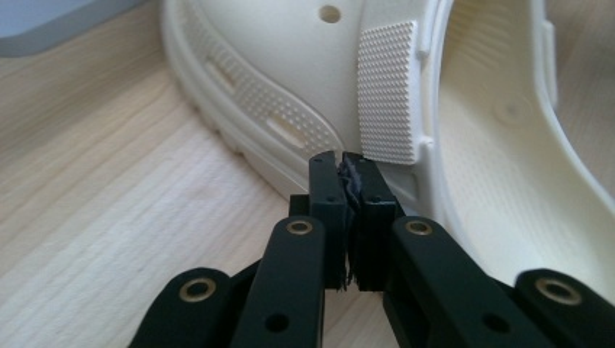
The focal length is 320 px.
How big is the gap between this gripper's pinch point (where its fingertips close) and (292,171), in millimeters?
24

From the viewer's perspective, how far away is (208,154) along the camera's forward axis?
149 mm

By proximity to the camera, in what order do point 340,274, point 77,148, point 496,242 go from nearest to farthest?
point 340,274
point 77,148
point 496,242

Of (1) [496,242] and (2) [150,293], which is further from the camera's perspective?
(1) [496,242]

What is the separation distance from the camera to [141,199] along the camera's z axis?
136mm

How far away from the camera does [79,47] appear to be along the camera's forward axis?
153mm

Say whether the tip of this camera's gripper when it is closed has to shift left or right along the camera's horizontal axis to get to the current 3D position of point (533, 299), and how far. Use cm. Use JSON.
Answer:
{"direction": "right", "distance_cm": 3.0}

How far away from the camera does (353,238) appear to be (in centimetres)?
8.6

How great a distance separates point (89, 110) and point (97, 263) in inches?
2.75

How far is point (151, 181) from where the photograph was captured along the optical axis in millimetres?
139

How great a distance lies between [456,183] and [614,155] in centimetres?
13.2

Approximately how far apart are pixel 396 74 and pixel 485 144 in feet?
0.359

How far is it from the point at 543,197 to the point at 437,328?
0.542 feet

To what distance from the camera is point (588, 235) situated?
0.171 meters

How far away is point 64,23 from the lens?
0.476 ft

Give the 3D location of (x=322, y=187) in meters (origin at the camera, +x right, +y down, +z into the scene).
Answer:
(0.004, 0.004, 0.086)

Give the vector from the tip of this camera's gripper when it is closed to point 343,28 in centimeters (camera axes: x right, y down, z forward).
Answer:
(0.3, -5.5, 0.3)

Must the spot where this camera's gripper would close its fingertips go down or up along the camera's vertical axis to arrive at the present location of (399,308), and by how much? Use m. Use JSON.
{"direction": "down", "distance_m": 0.029}

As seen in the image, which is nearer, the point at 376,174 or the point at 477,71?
the point at 376,174

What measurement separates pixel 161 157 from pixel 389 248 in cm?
11.3

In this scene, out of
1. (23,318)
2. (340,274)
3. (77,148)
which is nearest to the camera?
(340,274)

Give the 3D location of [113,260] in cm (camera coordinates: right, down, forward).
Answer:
(-7.8, 3.5, 12.6)

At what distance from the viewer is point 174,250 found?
0.132 metres

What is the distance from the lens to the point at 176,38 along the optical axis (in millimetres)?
145

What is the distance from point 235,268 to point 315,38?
0.099 metres

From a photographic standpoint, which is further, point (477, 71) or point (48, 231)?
point (477, 71)

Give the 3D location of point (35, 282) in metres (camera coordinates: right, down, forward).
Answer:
(-0.102, 0.041, 0.118)
